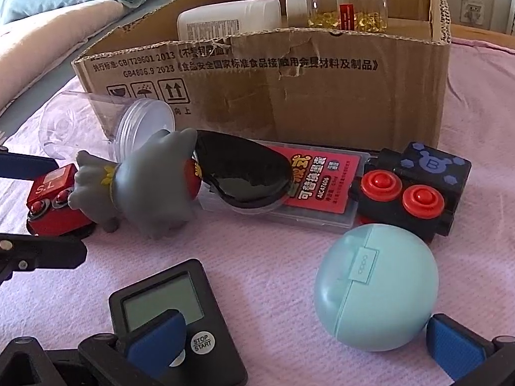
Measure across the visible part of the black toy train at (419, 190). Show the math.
Actual size ≈ 4.8 cm
Edges: (364, 172), (458, 204)
Size in the image = √((458 - 364)² + (204 - 172)²) = 99 px
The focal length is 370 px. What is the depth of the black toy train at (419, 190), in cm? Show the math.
Depth = focal length × actual size / size in the image = 370 × 4.8 / 99 = 17.9 cm
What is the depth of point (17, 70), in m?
0.561
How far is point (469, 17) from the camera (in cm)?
107.7
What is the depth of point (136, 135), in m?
0.201
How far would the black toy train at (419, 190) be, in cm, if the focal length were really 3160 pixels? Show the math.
Depth = focal length × actual size / size in the image = 3160 × 4.8 / 99 = 153.2 cm
